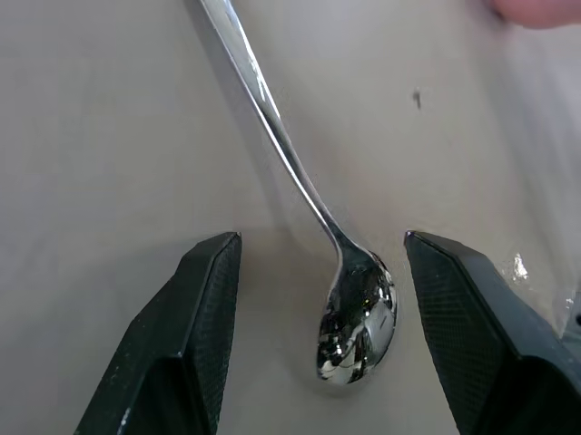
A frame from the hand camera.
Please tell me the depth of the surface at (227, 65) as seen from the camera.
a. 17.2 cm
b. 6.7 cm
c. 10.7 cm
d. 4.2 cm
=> c. 10.7 cm
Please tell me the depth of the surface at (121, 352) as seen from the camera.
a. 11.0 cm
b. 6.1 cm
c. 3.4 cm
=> b. 6.1 cm
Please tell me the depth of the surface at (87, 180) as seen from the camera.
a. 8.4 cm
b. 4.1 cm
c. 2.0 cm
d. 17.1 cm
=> a. 8.4 cm
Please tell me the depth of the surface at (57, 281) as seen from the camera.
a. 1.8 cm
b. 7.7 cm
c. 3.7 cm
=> b. 7.7 cm
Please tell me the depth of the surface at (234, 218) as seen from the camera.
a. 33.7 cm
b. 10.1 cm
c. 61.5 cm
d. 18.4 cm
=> b. 10.1 cm
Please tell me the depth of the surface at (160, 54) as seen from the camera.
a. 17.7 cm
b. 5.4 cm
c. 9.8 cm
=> c. 9.8 cm
